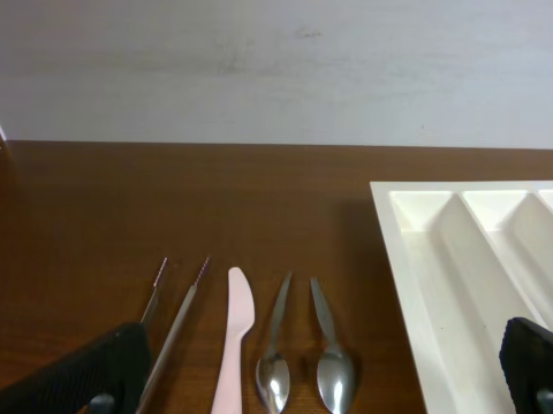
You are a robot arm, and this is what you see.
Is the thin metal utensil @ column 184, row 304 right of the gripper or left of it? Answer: left
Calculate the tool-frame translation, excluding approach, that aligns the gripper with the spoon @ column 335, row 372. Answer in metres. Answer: right 0.006 metres, down 0.141 metres
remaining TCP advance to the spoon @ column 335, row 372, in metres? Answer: 0.109 metres
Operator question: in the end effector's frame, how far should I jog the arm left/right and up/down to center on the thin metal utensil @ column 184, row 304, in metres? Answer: left 0.124 metres, down 0.145 metres
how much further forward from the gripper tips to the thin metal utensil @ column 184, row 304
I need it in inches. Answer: 7.2 inches
